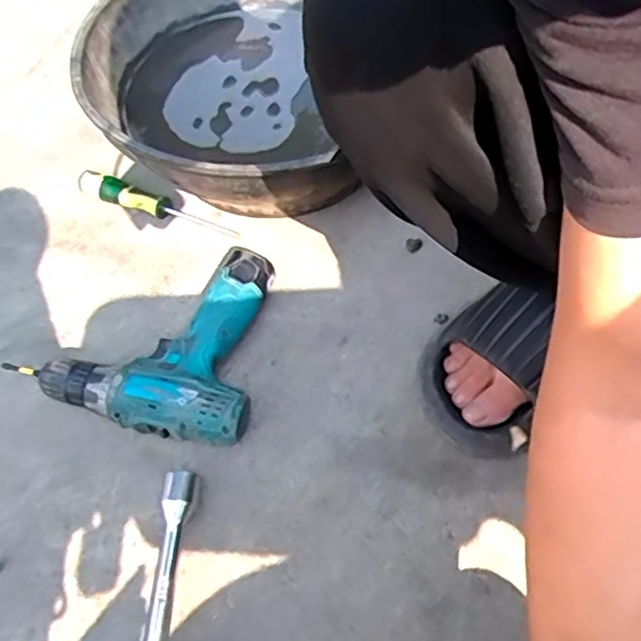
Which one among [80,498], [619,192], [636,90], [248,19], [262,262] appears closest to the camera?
[636,90]

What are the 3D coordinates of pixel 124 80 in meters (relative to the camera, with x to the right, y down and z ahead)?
(-0.211, -0.259, 0.708)

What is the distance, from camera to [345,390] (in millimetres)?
589

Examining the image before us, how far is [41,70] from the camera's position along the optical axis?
0.823m

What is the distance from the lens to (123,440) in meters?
0.570

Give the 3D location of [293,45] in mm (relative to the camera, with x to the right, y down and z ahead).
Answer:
(-31, -314, 749)

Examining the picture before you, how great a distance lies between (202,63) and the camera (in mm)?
746

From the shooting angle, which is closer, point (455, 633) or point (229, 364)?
point (455, 633)

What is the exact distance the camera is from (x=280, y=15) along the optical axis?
0.777 metres

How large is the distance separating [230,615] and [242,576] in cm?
2.9

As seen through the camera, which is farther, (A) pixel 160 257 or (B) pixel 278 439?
(A) pixel 160 257

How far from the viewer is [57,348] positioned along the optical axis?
620mm

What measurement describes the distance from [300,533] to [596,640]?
0.283 metres

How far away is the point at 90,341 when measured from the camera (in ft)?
2.028

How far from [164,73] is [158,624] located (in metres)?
0.584

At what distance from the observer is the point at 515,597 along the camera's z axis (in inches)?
19.24

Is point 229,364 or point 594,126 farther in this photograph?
point 229,364

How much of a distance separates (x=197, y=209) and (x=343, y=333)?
215 mm

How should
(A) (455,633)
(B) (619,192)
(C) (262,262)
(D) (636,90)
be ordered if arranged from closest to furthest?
1. (D) (636,90)
2. (B) (619,192)
3. (A) (455,633)
4. (C) (262,262)

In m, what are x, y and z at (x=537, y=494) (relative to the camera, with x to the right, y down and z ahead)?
(0.101, 0.081, 0.304)

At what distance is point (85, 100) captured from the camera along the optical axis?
606 mm

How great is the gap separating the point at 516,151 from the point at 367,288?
1.300 ft

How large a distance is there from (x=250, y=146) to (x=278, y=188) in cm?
10.3
